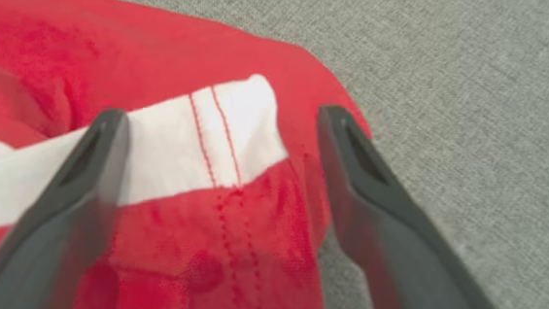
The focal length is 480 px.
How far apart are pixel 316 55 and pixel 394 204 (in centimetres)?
9.2

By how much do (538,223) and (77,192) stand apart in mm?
136

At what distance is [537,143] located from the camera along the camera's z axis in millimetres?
166

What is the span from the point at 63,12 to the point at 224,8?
2.25 inches

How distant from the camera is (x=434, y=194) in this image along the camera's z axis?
158 mm

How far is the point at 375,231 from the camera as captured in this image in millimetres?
83

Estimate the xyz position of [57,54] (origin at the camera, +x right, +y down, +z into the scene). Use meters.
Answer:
(-0.069, -0.031, 0.144)

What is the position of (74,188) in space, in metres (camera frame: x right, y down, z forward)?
(-0.034, 0.006, 0.081)

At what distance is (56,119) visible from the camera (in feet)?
0.459

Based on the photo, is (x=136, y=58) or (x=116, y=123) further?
(x=136, y=58)

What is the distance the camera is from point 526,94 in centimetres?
17.1

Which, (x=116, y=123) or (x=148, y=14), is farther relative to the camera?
(x=148, y=14)

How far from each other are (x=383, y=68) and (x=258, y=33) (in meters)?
0.044

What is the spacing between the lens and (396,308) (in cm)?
7.4

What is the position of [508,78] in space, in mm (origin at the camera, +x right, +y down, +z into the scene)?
(79, -26, 172)

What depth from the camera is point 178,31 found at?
0.495 feet

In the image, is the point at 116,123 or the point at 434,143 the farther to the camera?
the point at 434,143

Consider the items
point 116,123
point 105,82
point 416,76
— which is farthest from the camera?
point 416,76

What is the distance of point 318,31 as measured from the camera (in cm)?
17.0

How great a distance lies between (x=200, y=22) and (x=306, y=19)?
39 millimetres

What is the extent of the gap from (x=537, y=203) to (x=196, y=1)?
0.420 ft

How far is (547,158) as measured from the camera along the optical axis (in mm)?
165

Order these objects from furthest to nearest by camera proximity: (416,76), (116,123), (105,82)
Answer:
1. (416,76)
2. (105,82)
3. (116,123)
